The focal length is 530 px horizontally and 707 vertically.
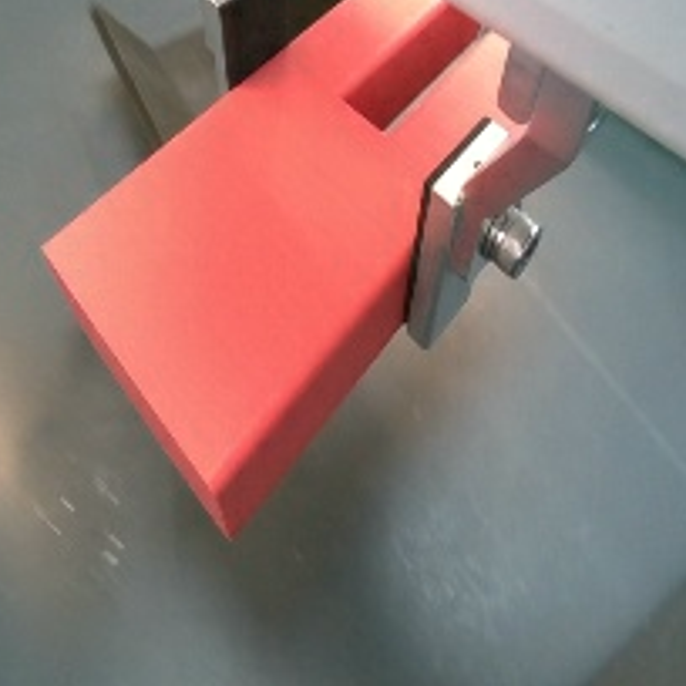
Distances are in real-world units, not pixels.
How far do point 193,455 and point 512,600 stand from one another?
0.431 feet

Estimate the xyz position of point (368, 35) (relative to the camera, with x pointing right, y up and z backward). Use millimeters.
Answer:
(8, 73, -162)

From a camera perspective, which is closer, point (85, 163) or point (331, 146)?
point (331, 146)

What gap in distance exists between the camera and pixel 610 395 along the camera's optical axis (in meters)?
0.224

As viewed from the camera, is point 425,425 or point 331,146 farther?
point 425,425

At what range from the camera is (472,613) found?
18.5 centimetres

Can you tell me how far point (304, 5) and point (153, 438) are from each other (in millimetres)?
187

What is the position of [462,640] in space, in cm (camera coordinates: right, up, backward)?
(4.0, -7.5, -18.1)

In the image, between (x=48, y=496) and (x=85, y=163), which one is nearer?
(x=48, y=496)

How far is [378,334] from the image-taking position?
13.3 centimetres

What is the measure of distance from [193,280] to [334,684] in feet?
0.370

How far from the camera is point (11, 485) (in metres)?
0.198

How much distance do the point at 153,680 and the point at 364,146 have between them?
14.4 cm

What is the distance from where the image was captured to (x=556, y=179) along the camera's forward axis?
281mm

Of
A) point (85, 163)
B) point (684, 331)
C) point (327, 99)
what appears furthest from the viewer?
point (85, 163)

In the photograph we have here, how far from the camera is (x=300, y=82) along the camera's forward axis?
15.1 centimetres

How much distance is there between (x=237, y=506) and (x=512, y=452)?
0.438 feet

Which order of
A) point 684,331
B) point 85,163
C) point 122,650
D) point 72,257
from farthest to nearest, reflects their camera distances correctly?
point 85,163 > point 684,331 > point 122,650 > point 72,257

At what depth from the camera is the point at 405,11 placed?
168mm

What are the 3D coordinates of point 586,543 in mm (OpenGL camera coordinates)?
(88, -54, -197)

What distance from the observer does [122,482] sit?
0.658 ft

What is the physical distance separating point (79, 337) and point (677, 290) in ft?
0.900

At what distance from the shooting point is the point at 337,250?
12.6 cm
